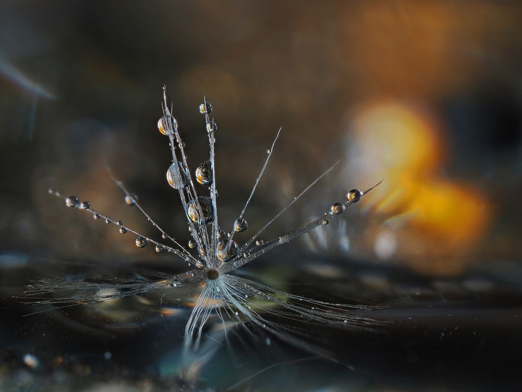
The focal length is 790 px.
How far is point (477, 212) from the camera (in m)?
0.04
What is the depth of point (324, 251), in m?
0.04
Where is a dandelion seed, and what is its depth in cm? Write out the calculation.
Position in the image: (215, 253)
Edge pixels: (50, 193), (369, 308)
Apparent span = √((369 - 50)² + (308 - 193)²) = 339 px
Real span ≈ 1.2 cm
Depth = focal length × real span / apparent span = 790 × 1.2 / 339 = 2.8 cm
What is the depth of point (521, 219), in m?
0.04
